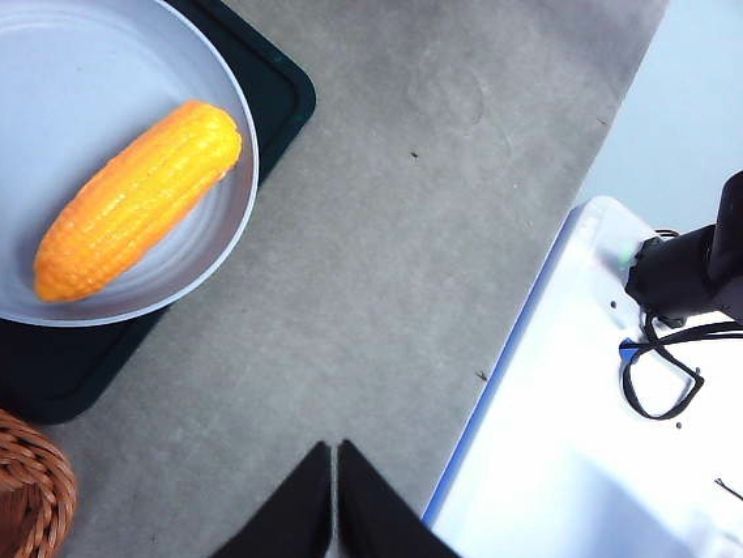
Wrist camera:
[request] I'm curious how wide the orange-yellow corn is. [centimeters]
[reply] 4.7 cm.
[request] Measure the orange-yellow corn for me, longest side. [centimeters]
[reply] 13.9 cm.
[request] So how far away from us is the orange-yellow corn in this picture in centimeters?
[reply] 30.3 cm.
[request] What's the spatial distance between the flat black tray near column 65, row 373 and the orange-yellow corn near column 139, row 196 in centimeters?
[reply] 10.3 cm.
